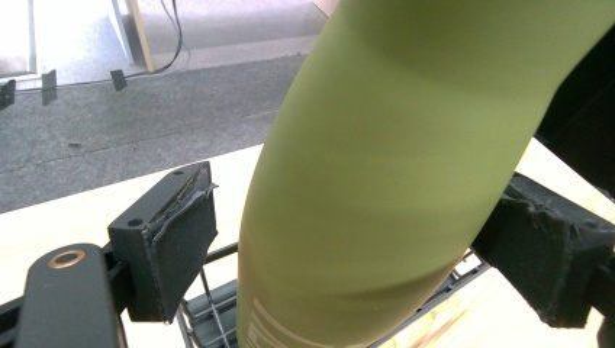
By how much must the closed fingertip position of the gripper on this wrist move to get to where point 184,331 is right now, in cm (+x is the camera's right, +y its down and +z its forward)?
(-8.4, 9.3, 7.8)

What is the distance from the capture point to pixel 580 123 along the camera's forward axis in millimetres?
1014

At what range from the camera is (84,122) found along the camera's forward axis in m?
1.156

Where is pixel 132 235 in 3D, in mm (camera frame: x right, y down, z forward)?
(-37, 13, 66)

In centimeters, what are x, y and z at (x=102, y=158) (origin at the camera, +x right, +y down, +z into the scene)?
(-70.5, -5.3, 107.3)

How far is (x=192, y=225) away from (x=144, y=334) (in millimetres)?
218

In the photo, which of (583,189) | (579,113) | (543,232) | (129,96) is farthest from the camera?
(129,96)

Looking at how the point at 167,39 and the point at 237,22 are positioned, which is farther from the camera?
the point at 237,22

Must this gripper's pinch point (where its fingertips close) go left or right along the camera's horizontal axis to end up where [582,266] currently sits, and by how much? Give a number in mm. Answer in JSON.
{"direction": "right", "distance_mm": 47}

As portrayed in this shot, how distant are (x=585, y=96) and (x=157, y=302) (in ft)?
4.317

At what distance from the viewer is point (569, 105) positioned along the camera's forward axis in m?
1.025

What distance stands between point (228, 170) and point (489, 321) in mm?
302

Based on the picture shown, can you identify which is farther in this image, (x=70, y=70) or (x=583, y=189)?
(x=70, y=70)

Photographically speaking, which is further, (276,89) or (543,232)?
(276,89)

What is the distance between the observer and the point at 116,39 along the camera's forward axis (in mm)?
1483

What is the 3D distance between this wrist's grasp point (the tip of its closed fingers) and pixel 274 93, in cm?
137.0

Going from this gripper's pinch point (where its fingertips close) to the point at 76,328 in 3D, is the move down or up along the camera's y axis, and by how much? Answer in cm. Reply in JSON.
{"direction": "down", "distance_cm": 2.2}

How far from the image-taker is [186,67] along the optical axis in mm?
1436

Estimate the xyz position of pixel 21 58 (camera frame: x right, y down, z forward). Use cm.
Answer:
(-120.4, -48.6, 131.5)

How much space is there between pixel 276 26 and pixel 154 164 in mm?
1108

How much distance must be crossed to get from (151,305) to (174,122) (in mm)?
1267

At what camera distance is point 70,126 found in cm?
113.4

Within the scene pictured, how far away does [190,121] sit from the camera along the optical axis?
1236 mm

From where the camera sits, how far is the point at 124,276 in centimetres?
6.7

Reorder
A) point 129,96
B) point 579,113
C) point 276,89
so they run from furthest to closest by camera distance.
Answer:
point 276,89 > point 129,96 > point 579,113

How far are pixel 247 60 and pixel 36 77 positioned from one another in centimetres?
86.1

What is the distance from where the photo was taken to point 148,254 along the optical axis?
0.068 meters
